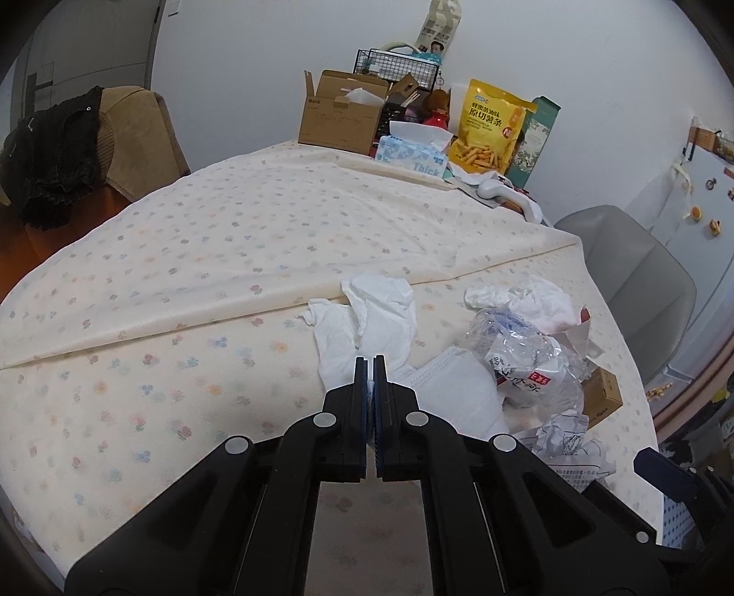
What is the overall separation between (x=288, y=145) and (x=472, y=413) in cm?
56.7

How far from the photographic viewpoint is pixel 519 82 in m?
0.671

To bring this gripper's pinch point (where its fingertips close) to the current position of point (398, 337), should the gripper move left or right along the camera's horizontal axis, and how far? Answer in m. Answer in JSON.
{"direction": "right", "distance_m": 0.020}

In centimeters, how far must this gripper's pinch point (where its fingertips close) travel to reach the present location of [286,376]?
5.5

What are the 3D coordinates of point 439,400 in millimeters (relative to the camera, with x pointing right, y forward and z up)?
(37, 135, -55)

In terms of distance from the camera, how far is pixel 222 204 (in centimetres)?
28.0

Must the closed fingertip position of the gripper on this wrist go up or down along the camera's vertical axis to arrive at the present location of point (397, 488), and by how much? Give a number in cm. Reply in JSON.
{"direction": "down", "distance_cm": 6.6}

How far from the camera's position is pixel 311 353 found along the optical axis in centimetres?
17.2

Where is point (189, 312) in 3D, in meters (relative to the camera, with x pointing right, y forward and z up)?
(-0.114, 0.155, -0.012)

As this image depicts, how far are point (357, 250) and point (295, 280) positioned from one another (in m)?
0.088

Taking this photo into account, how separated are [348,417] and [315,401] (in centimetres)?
7.2

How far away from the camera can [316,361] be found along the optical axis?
169 millimetres

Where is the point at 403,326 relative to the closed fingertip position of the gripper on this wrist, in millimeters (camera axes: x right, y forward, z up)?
(24, 54, 13)

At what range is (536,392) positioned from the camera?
0.137 meters

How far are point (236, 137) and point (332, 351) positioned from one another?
1.225 meters

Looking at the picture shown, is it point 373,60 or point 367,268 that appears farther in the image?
point 373,60

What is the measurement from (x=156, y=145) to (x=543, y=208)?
1.213 metres

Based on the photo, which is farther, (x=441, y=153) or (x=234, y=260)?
(x=441, y=153)

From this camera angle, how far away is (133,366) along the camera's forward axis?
12.5 centimetres

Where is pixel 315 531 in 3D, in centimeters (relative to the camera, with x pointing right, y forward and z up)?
(-2.4, 9.5, -11.1)

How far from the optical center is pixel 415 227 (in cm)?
34.1

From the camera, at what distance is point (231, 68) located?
80.8 cm

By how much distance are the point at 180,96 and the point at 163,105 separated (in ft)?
3.212

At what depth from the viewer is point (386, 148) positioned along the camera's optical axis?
1.629ft

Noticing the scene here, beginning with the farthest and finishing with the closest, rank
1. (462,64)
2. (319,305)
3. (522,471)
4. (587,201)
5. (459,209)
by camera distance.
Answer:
(587,201) > (462,64) > (459,209) > (319,305) > (522,471)

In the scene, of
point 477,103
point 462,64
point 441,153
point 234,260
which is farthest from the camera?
point 462,64
